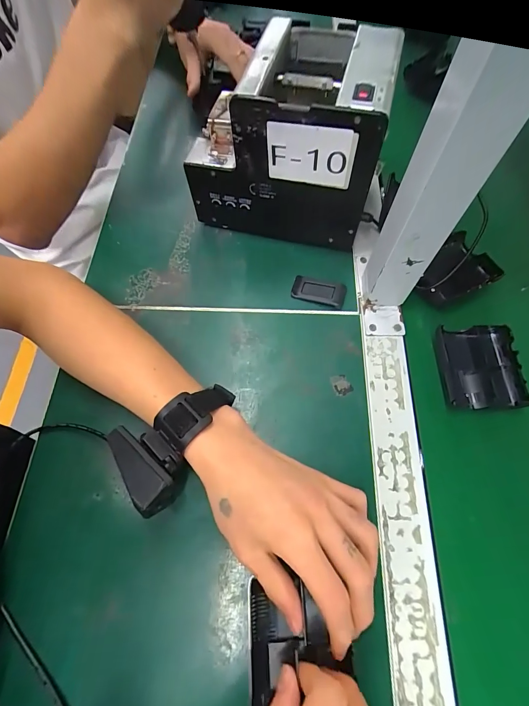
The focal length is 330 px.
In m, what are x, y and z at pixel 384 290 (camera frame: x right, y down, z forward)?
(0.116, -0.061, 0.323)

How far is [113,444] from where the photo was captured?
270 millimetres

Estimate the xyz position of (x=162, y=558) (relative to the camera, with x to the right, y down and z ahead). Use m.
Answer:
(-0.081, 0.164, 0.268)

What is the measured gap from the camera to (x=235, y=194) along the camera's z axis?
341 mm

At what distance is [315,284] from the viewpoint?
362 millimetres

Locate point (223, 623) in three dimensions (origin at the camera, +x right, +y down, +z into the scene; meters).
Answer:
(-0.030, 0.198, 0.245)

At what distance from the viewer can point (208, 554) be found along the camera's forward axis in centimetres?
26.6

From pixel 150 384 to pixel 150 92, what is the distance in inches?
24.18

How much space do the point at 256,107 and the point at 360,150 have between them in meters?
0.092

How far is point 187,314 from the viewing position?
1.160 ft

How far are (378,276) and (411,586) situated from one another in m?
0.252

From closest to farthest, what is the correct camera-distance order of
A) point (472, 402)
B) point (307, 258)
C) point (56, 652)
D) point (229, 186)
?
point (56, 652) < point (472, 402) < point (229, 186) < point (307, 258)

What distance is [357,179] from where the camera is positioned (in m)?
0.300

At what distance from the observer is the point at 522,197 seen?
0.444 m

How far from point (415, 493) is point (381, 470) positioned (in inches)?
1.26

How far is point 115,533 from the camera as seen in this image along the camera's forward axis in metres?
0.274

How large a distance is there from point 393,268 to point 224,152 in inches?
7.75

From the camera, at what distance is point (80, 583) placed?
0.259m

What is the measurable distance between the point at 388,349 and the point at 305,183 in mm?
177

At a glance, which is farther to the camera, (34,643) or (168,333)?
(168,333)

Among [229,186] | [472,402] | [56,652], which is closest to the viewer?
[56,652]

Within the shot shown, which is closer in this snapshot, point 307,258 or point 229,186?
point 229,186

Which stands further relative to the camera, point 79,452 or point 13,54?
point 13,54
